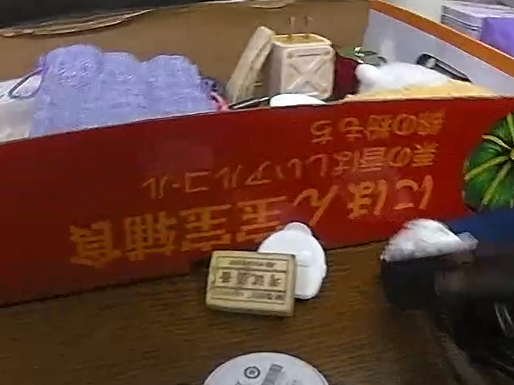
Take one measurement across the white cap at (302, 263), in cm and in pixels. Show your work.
True span ~ 2.7 cm
Edges: (277, 231), (321, 286)
Span in the image = sqrt((321 - 277)**2 + (286 - 231)**2) = 70 px
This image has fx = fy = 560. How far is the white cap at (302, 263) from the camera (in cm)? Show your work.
Depth = focal length * true span / span in the image = 560 * 2.7 / 70 = 21.6 cm
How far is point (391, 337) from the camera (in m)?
0.197
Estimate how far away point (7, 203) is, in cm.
17.6
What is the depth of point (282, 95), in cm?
33.3
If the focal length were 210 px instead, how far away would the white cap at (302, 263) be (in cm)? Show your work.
Depth = focal length * true span / span in the image = 210 * 2.7 / 70 = 8.1 cm
